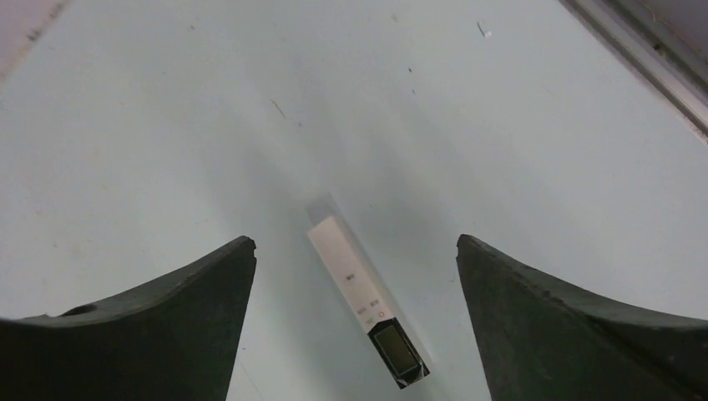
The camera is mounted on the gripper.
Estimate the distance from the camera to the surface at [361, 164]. About 332 millimeters from the camera.
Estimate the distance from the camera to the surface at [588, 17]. About 288 millimeters from the camera.
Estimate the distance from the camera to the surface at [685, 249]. About 258 millimeters from the camera.
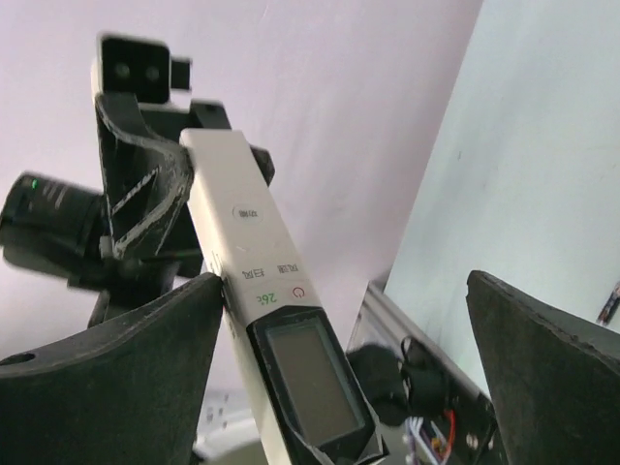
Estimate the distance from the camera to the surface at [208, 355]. About 137 millimeters from the camera.
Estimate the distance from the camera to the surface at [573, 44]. About 471 millimeters from the camera.
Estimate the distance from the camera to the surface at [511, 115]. About 551 millimeters from the camera.
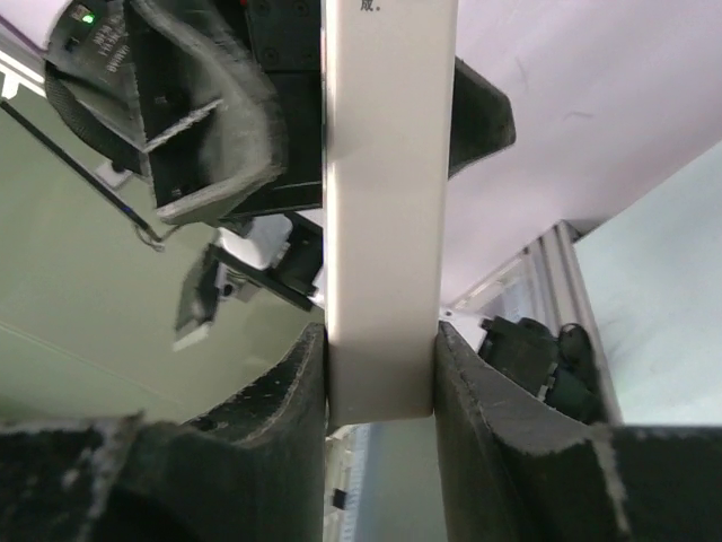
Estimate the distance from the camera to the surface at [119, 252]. About 1303 millimeters from the camera.
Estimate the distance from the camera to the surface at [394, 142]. About 110 millimeters from the camera.
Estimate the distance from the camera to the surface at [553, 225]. About 739 millimeters from the camera.
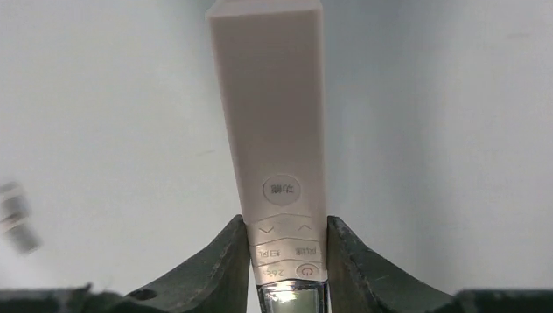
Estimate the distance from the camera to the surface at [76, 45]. About 211 millimeters from the camera.
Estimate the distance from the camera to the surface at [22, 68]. About 240 millimeters from the camera.
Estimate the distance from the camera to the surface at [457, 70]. About 139 millimeters from the camera.
